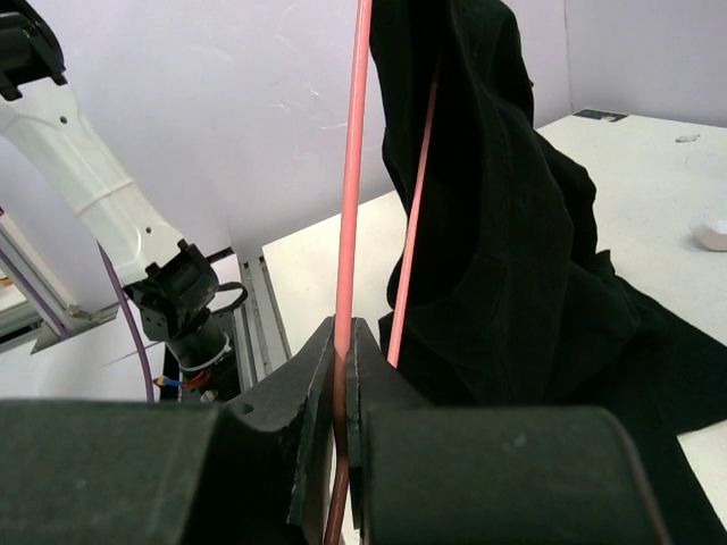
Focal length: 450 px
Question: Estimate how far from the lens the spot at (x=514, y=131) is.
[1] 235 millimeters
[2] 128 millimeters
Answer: [1]

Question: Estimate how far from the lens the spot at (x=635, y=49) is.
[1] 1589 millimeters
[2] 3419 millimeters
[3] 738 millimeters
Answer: [3]

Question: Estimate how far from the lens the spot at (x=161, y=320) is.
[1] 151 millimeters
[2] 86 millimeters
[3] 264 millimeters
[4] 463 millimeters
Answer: [4]

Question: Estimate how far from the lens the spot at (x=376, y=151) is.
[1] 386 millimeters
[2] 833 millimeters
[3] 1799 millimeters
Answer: [2]

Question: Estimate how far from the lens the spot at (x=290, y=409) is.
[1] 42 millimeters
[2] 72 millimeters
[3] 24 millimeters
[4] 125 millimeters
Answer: [2]

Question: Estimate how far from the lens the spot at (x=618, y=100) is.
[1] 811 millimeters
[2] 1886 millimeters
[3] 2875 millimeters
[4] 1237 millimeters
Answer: [1]

